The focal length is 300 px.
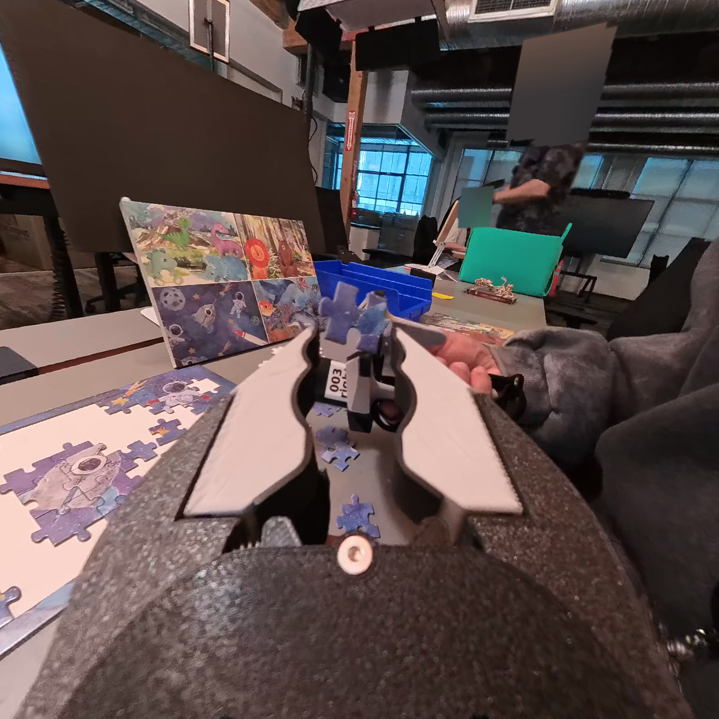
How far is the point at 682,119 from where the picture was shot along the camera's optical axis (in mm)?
3846

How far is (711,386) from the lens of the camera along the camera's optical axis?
17.8 centimetres

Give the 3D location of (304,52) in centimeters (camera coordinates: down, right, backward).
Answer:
(-421.9, -75.8, -414.2)

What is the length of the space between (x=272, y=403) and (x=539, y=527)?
0.233ft

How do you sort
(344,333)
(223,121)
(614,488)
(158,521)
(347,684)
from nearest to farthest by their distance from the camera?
(347,684)
(158,521)
(344,333)
(614,488)
(223,121)

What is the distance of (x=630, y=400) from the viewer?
0.868 ft

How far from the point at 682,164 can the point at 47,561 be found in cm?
774.9

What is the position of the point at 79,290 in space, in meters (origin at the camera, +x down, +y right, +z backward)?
(-0.557, -2.243, -2.421)

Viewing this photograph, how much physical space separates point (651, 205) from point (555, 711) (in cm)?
703.6

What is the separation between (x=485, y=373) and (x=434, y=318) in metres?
0.58

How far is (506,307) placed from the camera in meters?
1.08

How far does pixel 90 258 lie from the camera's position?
3052 mm

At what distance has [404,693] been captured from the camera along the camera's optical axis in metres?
0.04

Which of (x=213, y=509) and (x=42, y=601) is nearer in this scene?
(x=213, y=509)

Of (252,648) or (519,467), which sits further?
(519,467)

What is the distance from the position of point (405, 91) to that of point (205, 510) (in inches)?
248.35

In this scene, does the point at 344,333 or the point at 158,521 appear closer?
the point at 158,521

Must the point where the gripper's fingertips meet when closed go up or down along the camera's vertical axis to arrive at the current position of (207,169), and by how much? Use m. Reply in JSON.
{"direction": "up", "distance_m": 0.287}

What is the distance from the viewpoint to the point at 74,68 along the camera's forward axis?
1.194 ft

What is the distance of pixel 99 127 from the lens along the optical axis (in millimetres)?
379

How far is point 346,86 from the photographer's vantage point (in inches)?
189.34

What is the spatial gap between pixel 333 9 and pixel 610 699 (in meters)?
1.08

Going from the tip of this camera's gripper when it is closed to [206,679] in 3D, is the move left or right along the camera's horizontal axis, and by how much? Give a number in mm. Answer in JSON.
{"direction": "left", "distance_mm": 20}

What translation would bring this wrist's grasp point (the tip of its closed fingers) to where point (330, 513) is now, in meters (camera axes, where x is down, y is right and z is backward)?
(0.139, -0.024, -0.093)

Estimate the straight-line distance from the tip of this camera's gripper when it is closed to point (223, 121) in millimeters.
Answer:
565

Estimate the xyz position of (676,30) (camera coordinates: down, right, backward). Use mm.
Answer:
(-2485, 2394, -2281)

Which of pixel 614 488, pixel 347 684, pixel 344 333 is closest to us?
pixel 347 684
